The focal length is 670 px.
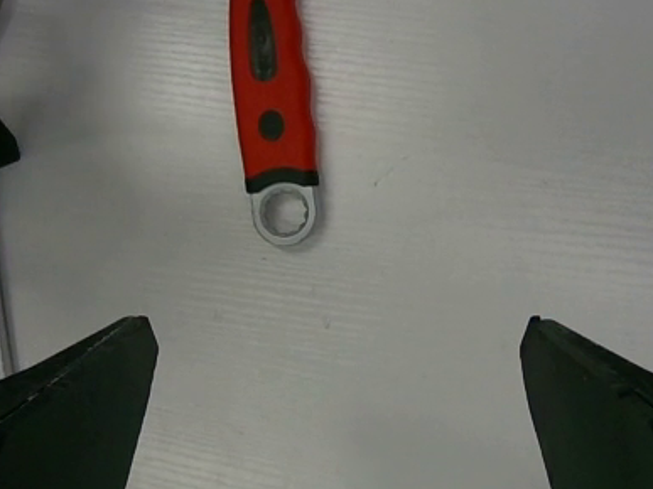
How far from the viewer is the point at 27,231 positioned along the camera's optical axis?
33.6 centimetres

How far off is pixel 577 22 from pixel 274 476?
0.246 meters

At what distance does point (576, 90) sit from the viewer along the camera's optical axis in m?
0.286

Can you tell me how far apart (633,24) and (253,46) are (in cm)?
16.6

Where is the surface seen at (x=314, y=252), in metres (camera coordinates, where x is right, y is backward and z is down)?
(-0.005, -0.308, 0.003)

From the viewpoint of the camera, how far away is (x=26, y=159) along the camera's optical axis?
0.337 meters

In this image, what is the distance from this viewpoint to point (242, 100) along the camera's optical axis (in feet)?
0.989

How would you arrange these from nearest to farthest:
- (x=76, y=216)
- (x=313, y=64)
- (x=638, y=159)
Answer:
1. (x=638, y=159)
2. (x=313, y=64)
3. (x=76, y=216)

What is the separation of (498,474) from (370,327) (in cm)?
8.5

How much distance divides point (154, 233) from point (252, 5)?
0.116 m

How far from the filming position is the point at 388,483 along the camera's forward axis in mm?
300

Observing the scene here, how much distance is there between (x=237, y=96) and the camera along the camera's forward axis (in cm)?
30.2

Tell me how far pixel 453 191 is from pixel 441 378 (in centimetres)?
8.4

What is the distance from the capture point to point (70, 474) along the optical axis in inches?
4.15

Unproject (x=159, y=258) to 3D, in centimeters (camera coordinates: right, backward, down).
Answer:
(-8.1, -32.3, 0.7)

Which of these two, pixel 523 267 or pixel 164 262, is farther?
pixel 164 262

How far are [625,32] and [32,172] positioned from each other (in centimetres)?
28.8

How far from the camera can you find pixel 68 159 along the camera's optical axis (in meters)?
0.332

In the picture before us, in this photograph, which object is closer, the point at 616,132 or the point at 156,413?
the point at 616,132

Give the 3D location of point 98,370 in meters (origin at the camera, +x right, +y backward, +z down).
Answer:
(-0.040, -0.118, 0.022)

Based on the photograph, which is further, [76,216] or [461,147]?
[76,216]

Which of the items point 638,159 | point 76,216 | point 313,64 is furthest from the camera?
point 76,216

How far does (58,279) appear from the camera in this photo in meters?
0.333
